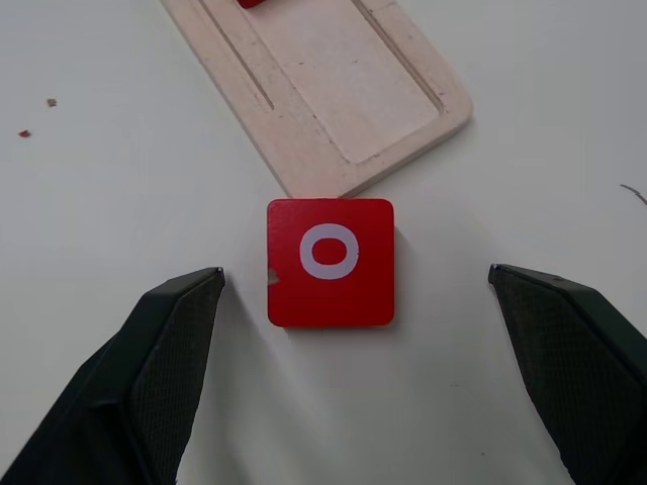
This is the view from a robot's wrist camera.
Guess how far pixel (285, 417) is from the lens. Answer in m. Just the number.
Answer: 0.100
Could you estimate how far pixel (145, 298) is from the camera (m)? Just the number.
Answer: 0.075
I want to know how far pixel (459, 206) is from the camera. Answer in m. Just the number.
Answer: 0.112
